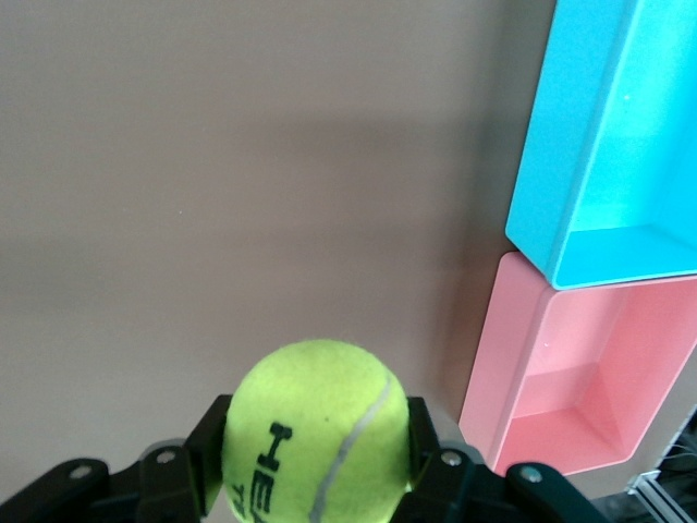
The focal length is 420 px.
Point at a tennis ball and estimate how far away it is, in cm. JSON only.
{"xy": [316, 441], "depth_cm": 11.6}
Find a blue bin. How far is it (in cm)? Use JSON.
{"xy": [603, 206], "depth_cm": 50.4}
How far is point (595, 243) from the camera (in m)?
0.49
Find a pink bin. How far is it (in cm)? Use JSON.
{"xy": [577, 369], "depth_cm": 64.0}
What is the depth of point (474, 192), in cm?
44.1
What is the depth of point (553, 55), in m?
0.38
